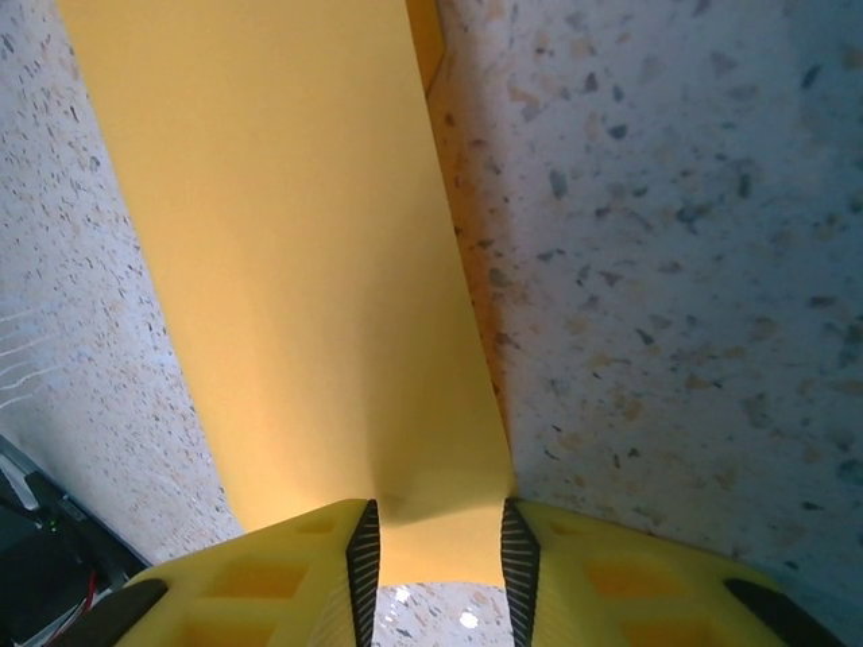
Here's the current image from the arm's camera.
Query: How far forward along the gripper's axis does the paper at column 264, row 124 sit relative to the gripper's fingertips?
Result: About 2.3 cm
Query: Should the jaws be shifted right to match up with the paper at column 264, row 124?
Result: No
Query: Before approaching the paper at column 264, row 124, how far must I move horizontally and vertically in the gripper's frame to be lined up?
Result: Left by 2.9 cm and up by 6.4 cm
